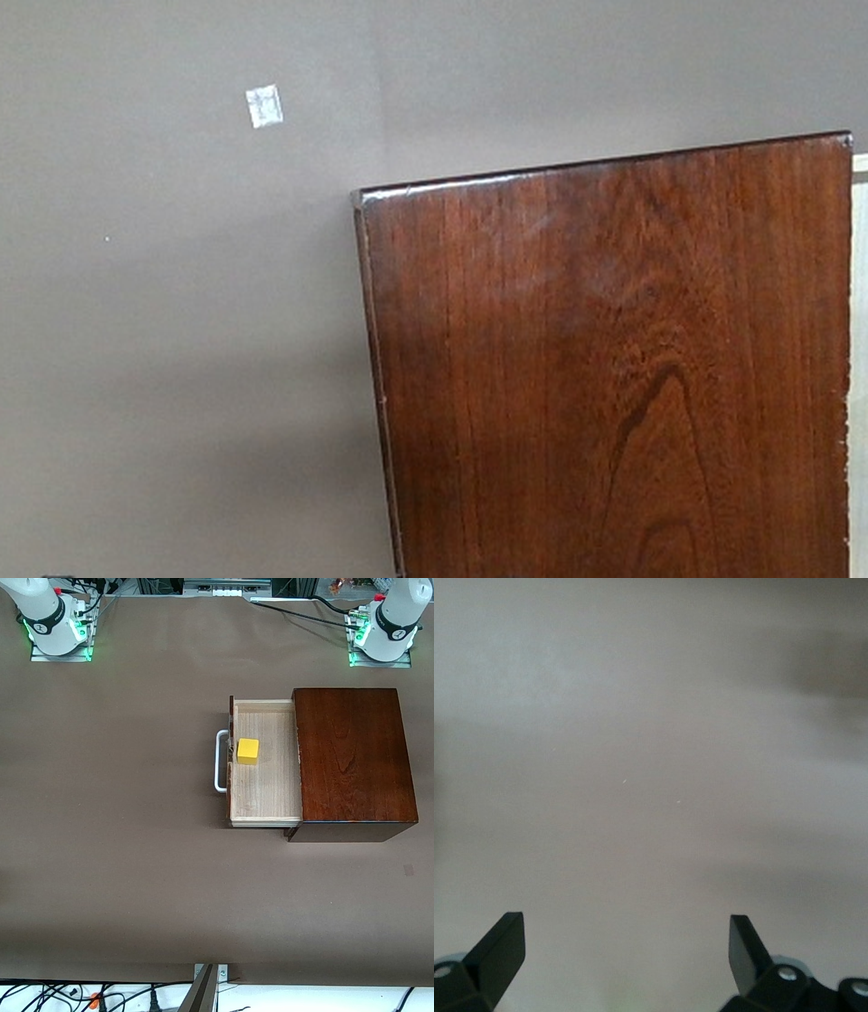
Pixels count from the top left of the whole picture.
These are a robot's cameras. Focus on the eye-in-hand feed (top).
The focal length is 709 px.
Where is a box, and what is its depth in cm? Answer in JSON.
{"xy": [617, 432], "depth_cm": 38.6}
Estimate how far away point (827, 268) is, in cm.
37.1
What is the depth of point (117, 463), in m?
0.606
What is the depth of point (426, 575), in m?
0.399
